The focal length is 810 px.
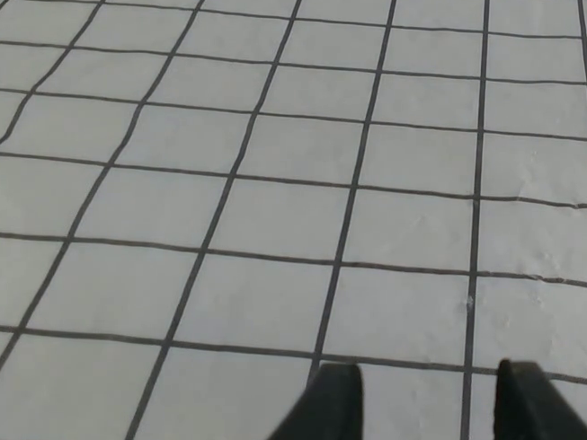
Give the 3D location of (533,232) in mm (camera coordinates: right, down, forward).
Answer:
(90, 5, 296)

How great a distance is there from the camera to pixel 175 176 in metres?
0.329

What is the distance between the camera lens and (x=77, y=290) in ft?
0.955

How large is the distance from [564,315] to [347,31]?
0.192 meters

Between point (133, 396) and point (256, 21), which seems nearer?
point (133, 396)

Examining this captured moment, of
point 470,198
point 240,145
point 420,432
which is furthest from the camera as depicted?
point 240,145

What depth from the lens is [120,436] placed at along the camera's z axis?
25.0 centimetres

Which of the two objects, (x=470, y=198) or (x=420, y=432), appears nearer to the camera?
(x=420, y=432)

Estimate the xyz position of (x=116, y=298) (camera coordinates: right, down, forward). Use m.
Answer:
(-0.059, 0.027, 0.287)

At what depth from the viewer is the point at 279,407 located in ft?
0.829

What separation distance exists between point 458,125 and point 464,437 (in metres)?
0.149

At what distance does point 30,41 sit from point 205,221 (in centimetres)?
15.3

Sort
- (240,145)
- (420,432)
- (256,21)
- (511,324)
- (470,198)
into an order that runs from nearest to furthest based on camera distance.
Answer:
1. (420,432)
2. (511,324)
3. (470,198)
4. (240,145)
5. (256,21)

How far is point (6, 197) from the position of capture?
0.326 meters

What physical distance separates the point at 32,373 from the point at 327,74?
183mm

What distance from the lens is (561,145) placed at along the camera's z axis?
33.0 cm

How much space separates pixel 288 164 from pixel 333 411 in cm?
23.7

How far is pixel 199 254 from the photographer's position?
29.9 cm

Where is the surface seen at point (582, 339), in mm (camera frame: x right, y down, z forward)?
(96, 40, 261)

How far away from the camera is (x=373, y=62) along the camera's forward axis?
379 mm

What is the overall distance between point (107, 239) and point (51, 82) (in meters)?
0.105

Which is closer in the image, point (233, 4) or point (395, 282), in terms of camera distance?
point (395, 282)

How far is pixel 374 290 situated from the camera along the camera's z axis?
0.282 m
